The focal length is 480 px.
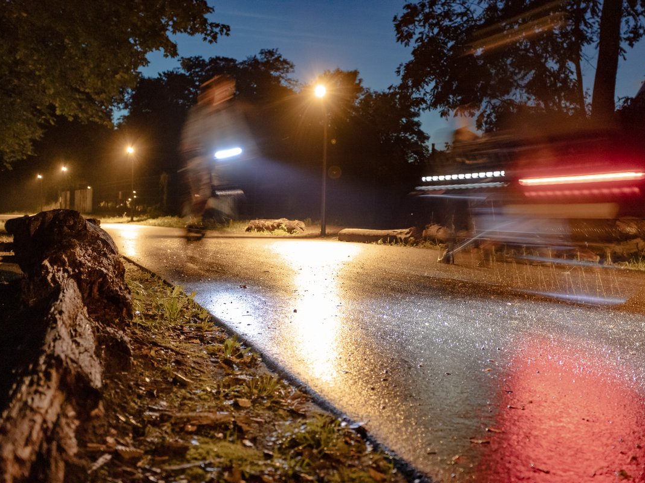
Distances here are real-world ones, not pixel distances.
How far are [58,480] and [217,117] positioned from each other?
119 ft

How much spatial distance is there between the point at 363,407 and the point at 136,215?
3627 cm

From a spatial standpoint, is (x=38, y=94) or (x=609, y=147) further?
(x=38, y=94)

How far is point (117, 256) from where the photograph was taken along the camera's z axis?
5.23 metres

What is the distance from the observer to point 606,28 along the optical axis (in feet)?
53.4

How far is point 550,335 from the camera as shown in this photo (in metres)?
4.75

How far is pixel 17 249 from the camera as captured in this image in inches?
226

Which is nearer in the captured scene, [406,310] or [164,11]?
[406,310]

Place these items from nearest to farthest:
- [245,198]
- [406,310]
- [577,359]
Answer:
1. [577,359]
2. [406,310]
3. [245,198]

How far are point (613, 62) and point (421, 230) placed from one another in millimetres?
8676

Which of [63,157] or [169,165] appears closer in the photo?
[169,165]

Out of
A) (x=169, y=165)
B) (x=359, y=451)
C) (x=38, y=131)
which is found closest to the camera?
(x=359, y=451)

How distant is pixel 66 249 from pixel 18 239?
68.4 inches

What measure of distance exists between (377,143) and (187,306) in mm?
26505

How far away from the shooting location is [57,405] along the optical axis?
7.33 ft

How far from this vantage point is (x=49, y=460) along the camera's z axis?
2.04 meters

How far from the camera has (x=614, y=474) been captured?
2.33 metres

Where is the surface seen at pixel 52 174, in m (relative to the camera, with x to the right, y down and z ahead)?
(-28.68, -7.18, 51.96)

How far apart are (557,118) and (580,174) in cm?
1165

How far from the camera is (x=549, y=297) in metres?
6.67

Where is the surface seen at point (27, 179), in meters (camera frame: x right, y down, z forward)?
(-32.80, -6.90, 54.41)

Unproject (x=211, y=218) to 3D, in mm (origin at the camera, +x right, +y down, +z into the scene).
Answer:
(-6537, -1337, 28431)

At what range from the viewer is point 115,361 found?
326 centimetres
